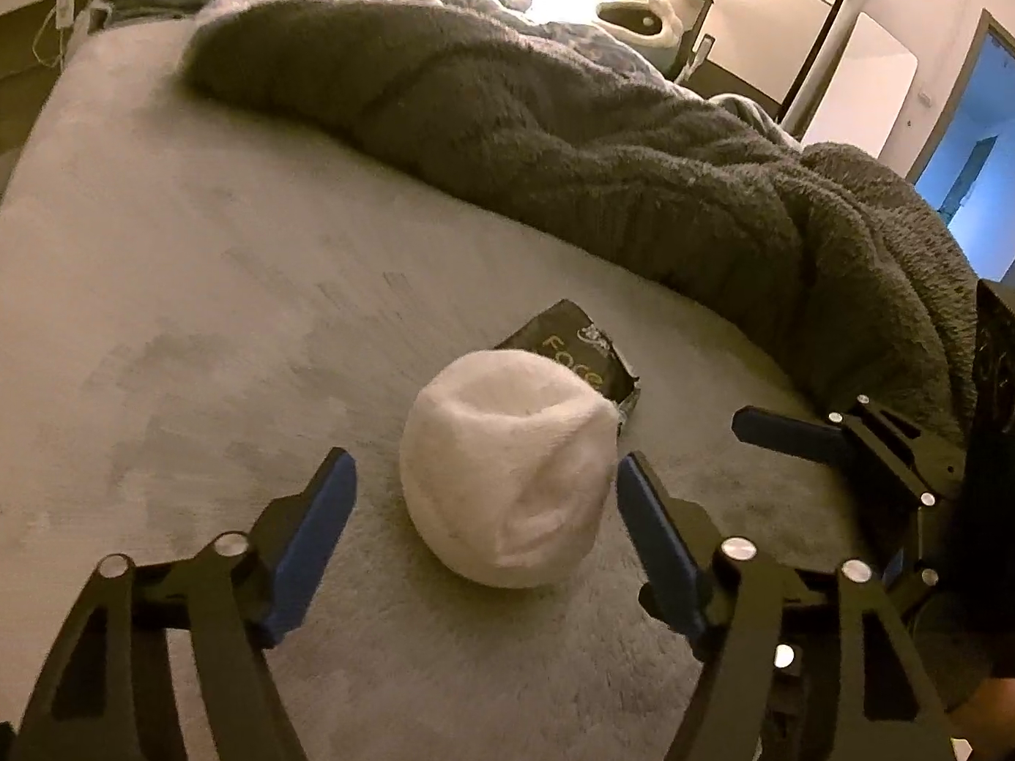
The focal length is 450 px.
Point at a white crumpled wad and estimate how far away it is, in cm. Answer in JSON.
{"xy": [511, 470], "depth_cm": 10.5}
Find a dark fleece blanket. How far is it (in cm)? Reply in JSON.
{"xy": [562, 126], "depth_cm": 31.5}
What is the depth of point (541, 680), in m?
0.106
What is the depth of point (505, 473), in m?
0.105
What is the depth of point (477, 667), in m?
0.105
